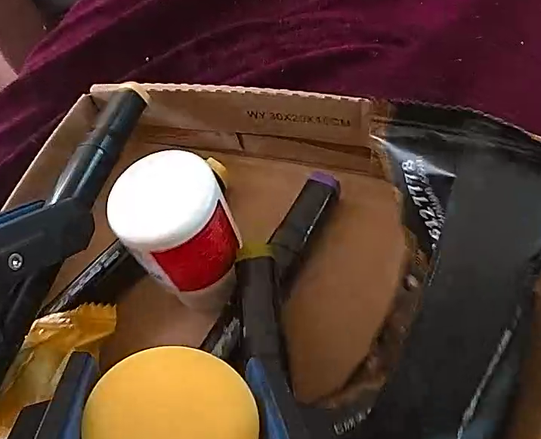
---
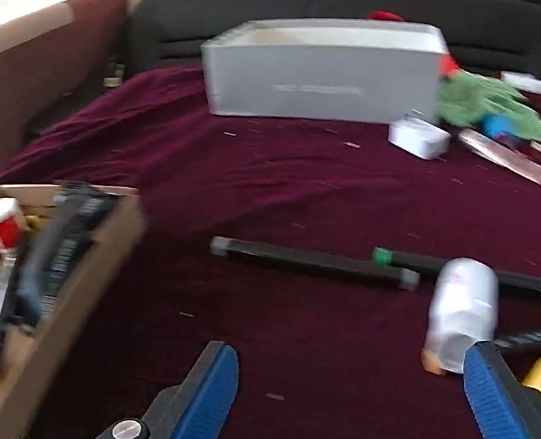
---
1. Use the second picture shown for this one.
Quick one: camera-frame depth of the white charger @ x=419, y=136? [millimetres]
~389 mm
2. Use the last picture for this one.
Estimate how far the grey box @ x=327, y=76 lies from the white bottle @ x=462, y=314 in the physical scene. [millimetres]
~329 mm
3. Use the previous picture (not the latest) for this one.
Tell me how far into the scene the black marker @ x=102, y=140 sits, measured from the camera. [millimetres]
~166 mm
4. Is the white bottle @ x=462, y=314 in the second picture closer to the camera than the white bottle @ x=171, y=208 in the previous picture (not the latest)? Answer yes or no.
no
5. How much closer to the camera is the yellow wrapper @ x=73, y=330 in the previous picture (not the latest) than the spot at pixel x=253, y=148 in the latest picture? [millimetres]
301 mm
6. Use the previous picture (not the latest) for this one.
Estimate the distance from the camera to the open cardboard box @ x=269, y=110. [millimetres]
~171 mm
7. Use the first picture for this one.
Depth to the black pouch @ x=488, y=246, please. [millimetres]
~103 mm
